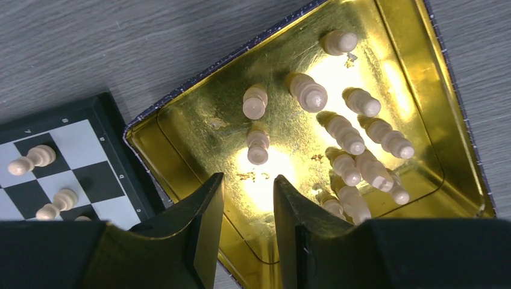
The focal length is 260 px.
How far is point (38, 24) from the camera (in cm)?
17.6
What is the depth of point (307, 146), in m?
0.198
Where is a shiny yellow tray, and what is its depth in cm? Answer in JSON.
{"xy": [185, 136], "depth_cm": 19.8}
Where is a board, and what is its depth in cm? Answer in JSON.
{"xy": [94, 168], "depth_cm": 19.7}
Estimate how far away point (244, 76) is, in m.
0.181
